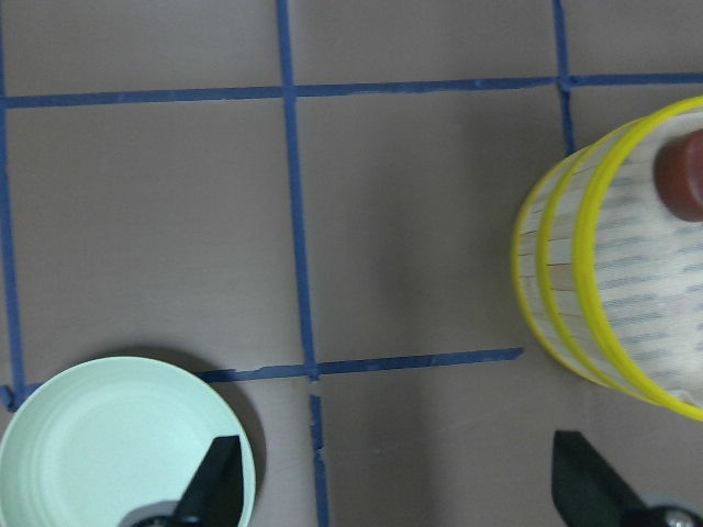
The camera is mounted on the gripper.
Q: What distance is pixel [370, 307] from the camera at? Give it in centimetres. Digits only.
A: 44.3
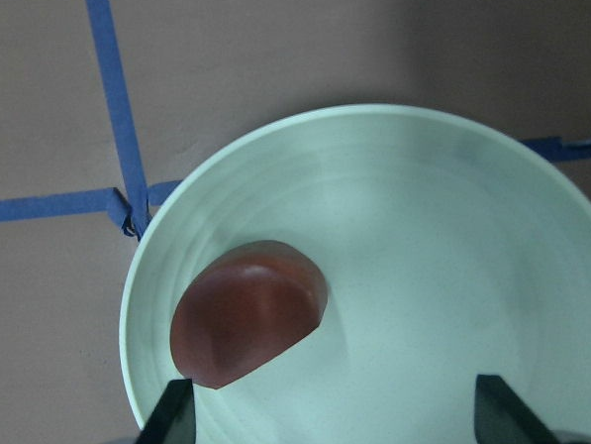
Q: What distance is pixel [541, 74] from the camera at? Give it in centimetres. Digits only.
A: 17.6
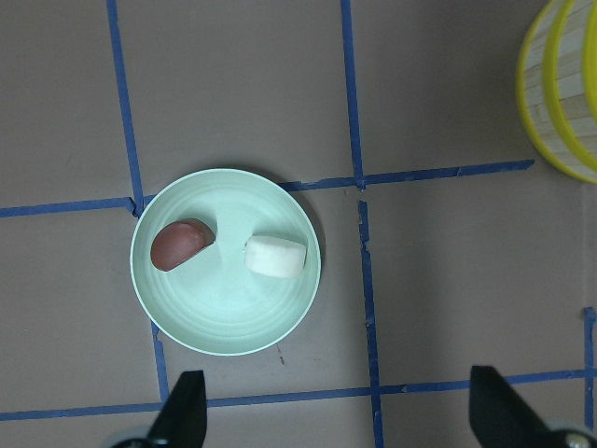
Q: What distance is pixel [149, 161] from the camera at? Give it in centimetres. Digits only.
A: 47.0
